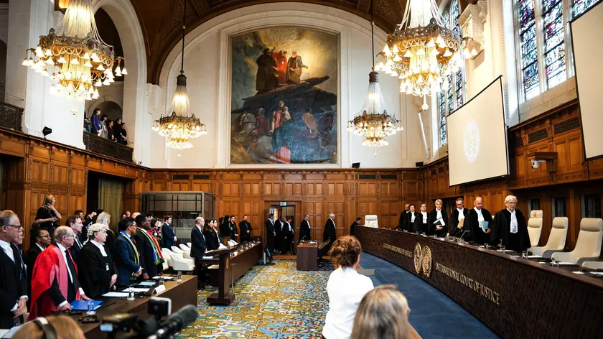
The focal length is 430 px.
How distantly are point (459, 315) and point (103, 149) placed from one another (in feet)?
42.1

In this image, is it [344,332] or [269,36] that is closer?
[344,332]

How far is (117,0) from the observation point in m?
15.2

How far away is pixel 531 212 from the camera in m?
8.38

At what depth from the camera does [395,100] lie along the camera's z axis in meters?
18.0

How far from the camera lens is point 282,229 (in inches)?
635

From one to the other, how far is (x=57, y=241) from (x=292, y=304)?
14.2ft

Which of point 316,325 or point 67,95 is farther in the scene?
point 67,95

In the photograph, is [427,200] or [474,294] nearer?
[474,294]

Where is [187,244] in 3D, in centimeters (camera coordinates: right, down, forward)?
(-346, 227, 1291)

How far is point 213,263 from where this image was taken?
932 cm

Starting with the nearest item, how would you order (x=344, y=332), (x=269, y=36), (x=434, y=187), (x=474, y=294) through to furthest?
(x=344, y=332) < (x=474, y=294) < (x=434, y=187) < (x=269, y=36)

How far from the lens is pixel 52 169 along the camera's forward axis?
11.4 meters

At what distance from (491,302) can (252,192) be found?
13.7m

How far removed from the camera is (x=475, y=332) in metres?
4.84

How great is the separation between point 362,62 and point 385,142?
6.46 m

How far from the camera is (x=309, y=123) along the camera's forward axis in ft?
59.4

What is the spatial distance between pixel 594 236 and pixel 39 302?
7.24 meters

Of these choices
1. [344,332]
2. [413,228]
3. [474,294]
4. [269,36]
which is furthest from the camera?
[269,36]

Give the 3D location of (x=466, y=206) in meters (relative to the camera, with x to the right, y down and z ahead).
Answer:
(4.68, 1.05, 12.09)

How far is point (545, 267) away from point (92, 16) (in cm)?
772

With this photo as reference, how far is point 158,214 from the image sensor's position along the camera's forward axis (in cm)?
1680

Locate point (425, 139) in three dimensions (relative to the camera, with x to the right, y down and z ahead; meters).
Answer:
(4.88, -1.17, 16.84)
